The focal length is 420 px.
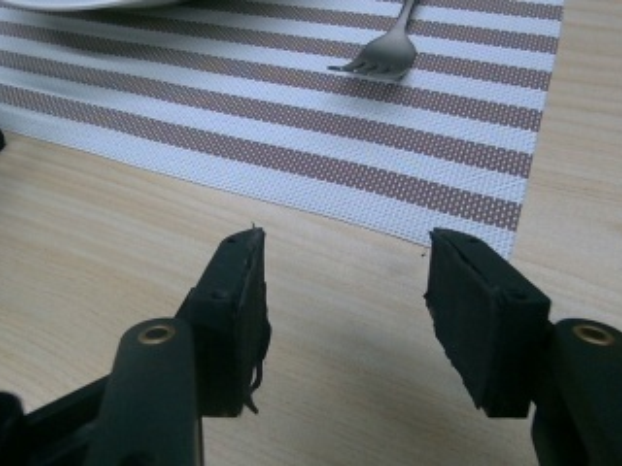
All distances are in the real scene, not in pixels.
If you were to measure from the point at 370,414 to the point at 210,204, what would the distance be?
0.094 metres

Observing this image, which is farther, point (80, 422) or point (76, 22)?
point (76, 22)

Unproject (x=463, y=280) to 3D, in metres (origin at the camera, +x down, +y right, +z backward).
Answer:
(0.009, 0.029, -0.079)

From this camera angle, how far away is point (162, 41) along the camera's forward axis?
21.8 cm

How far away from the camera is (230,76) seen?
0.197 meters

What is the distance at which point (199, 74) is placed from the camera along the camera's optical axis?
0.200 m

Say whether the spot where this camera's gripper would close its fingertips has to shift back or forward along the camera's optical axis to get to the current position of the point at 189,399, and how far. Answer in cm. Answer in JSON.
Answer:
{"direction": "back", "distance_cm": 5.7}

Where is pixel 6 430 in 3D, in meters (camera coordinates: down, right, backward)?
(0.025, -0.038, -0.052)

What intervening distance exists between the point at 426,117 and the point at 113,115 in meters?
0.140

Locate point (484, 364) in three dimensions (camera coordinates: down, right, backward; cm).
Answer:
(2.2, 3.0, -7.2)

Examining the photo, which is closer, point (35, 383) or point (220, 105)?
point (35, 383)

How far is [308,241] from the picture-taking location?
14.8 centimetres

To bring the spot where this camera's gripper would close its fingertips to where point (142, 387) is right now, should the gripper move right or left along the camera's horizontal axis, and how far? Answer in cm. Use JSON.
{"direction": "left", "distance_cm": 3.1}

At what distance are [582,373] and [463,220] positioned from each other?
3.63 inches

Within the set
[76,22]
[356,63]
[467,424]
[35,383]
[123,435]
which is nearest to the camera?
[123,435]

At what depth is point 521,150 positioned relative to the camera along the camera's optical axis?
155mm

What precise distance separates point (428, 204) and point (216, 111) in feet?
0.332

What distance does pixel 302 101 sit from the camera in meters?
0.182

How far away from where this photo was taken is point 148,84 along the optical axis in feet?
0.663

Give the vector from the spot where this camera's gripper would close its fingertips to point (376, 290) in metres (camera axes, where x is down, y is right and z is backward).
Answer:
(0.010, 0.012, -0.024)

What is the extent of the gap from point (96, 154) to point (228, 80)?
68 millimetres

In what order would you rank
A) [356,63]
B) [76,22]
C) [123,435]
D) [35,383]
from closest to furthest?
1. [123,435]
2. [35,383]
3. [356,63]
4. [76,22]

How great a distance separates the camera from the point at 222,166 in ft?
0.558

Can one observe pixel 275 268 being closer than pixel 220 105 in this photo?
Yes

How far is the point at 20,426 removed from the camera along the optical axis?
55 millimetres

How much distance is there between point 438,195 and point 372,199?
0.023 m

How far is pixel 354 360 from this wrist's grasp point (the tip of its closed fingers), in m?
0.033
